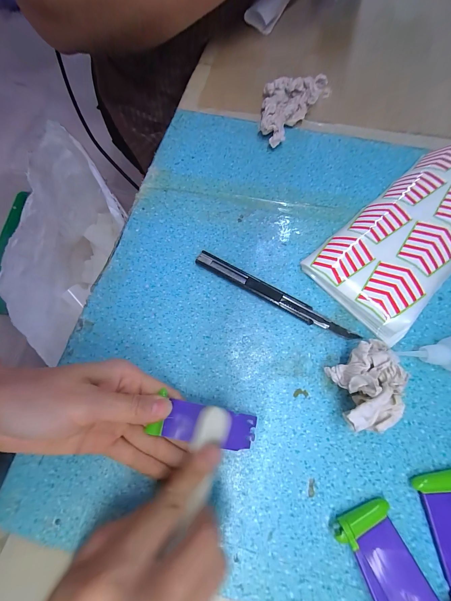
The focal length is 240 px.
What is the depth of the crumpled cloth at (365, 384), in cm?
18.4
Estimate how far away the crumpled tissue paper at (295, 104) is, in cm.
28.3
